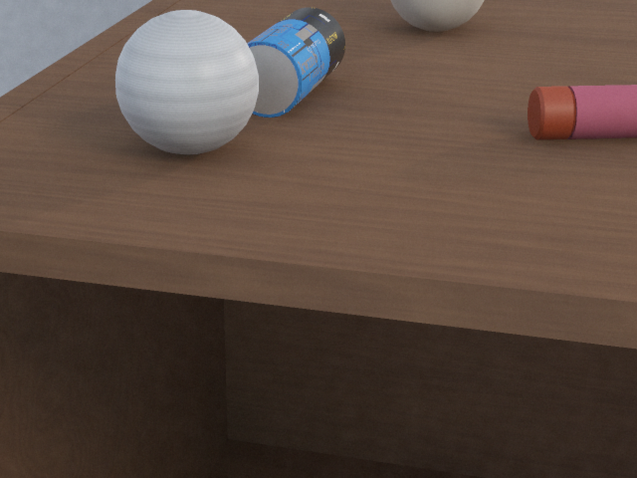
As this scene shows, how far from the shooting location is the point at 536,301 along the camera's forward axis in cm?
25.6

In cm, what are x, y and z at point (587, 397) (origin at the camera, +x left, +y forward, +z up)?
(-15.2, 61.9, -9.0)

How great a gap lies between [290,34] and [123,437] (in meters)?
0.227

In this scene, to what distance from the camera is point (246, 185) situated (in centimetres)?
31.0

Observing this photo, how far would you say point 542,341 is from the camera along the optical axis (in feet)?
2.000

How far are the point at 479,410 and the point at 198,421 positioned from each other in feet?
0.536

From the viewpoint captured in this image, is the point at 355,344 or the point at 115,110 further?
the point at 355,344

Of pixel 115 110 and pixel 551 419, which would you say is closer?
pixel 115 110

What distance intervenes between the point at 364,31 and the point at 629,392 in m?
0.274

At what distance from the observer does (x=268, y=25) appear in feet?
1.556

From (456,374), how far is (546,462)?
77 millimetres

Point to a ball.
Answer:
[186,82]

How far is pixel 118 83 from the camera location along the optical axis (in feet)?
1.035

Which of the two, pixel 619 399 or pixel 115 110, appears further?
pixel 619 399

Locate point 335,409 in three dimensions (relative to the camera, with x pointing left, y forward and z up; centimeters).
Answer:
(-1.1, 66.0, -10.3)

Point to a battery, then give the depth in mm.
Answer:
[295,59], 352 mm

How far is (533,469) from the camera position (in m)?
0.647

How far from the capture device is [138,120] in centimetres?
31.4

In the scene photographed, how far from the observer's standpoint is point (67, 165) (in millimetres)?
322
